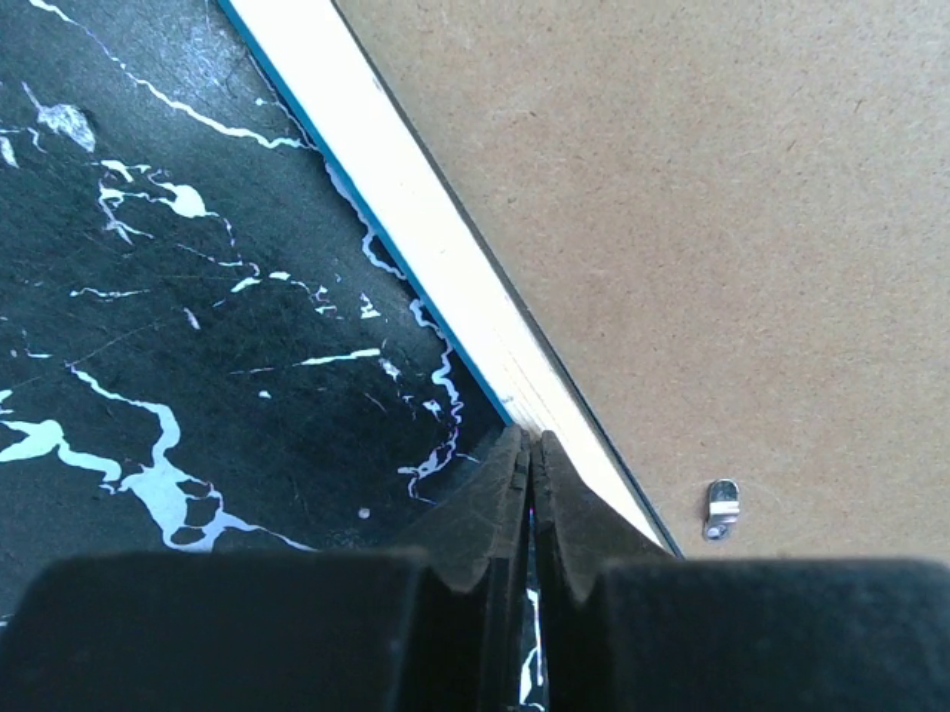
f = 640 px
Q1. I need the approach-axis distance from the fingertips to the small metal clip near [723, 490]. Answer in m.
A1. Approx. 0.012 meters

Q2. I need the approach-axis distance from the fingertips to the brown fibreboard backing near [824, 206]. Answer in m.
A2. Approx. 0.050 meters

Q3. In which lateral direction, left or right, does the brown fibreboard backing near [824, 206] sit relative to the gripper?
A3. Right

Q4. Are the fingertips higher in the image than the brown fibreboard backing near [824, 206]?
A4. No

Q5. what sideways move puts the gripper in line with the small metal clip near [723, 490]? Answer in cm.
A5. Right by 5.8 centimeters

